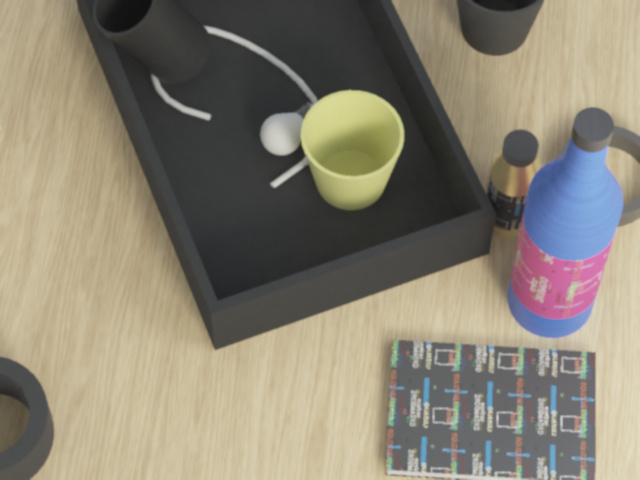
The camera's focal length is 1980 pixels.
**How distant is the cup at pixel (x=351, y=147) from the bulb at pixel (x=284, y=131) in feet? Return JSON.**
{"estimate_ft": 0.2}

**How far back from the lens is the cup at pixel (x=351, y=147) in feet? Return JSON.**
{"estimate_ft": 5.9}

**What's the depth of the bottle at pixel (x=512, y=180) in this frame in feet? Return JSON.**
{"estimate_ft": 5.5}

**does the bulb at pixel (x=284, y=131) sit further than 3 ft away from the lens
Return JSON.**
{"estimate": true}

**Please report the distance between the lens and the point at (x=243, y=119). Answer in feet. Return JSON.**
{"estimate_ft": 6.0}

